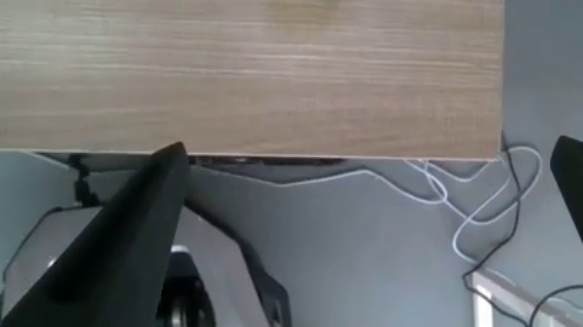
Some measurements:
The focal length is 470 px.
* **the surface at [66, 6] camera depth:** 38.1 cm
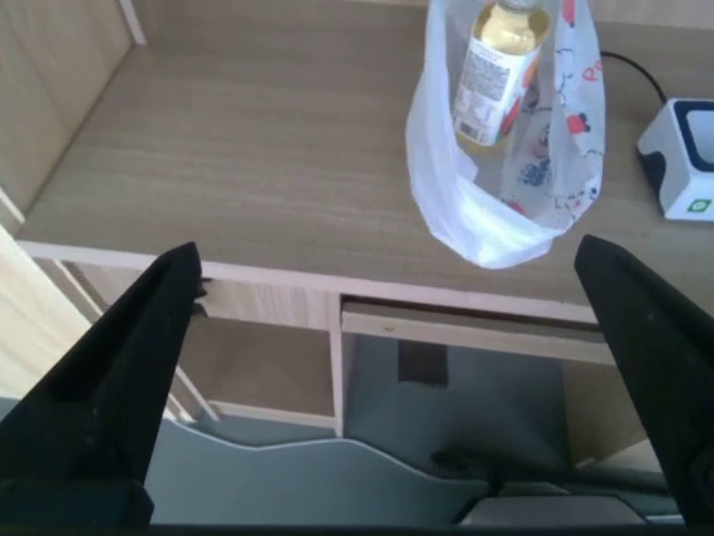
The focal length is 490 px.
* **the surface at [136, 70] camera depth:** 61.9 cm
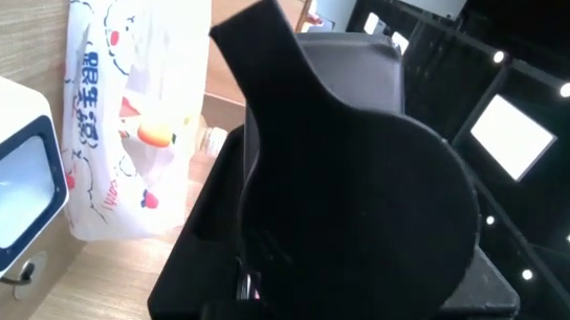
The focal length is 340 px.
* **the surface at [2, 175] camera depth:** 21.5 cm
